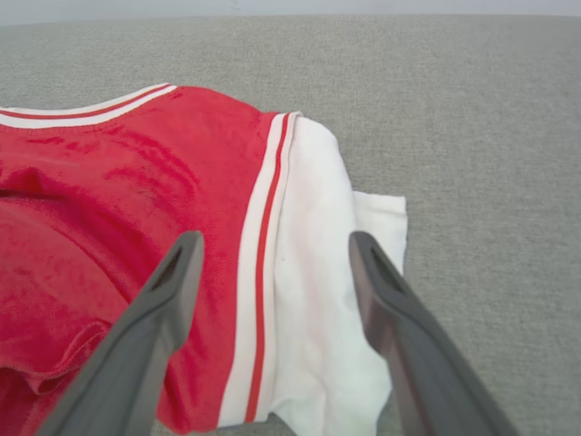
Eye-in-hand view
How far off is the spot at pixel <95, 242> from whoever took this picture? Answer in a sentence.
Looking through the camera, the spot at pixel <95, 242> is about 15.7 centimeters away.
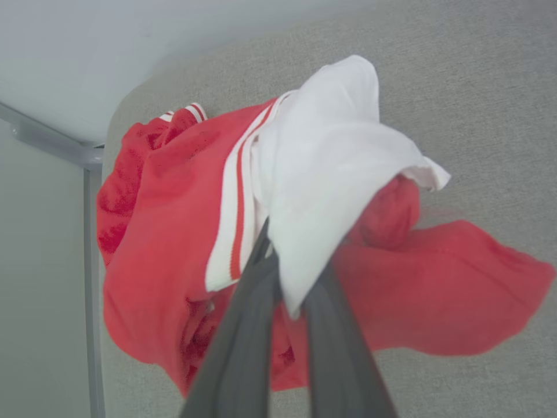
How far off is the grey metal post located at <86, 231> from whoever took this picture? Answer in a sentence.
Looking through the camera, the grey metal post located at <86, 231> is about 66.5 centimeters away.
